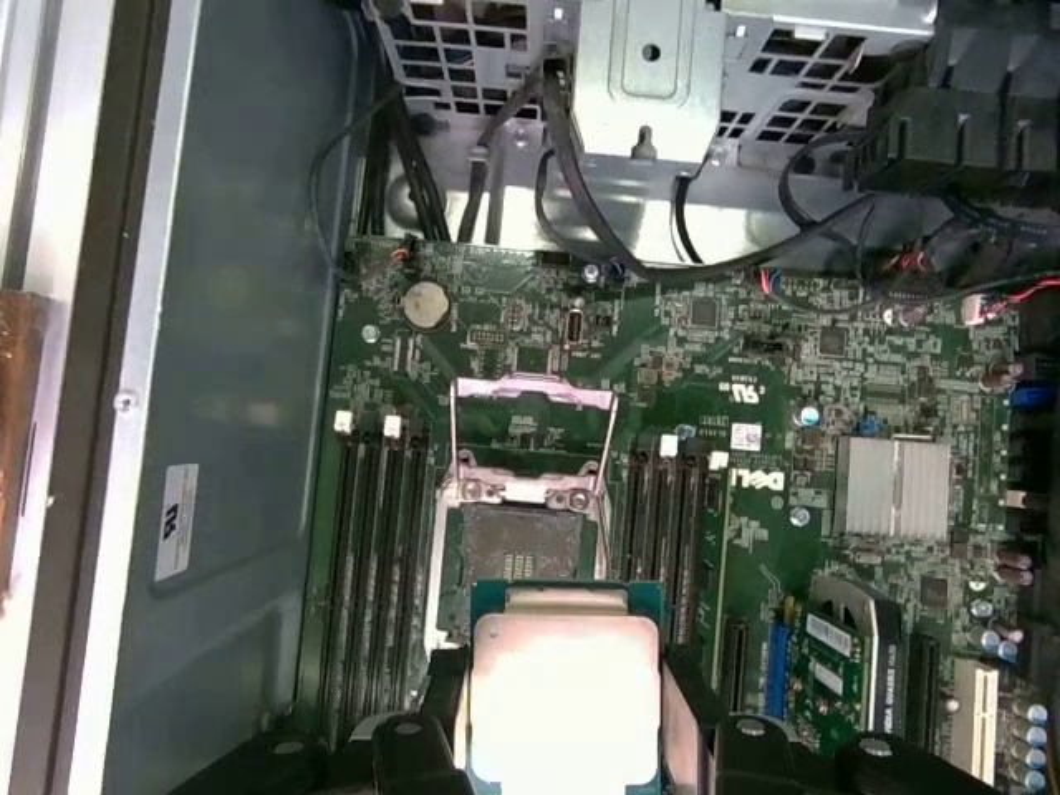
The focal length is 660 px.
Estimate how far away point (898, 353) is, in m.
0.291
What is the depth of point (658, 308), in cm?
29.2
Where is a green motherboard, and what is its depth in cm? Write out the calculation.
Position in the image: (749, 418)
Edge pixels: (317, 486), (992, 554)
Size in the image = sqrt((992 - 317)^2 + (554 - 486)^2) = 678 px
True size ≈ 29.7 cm
Distance from the camera = focal length * true size / size in the image = 660 * 29.7 / 678 = 28.9 cm
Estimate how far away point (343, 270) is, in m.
0.274
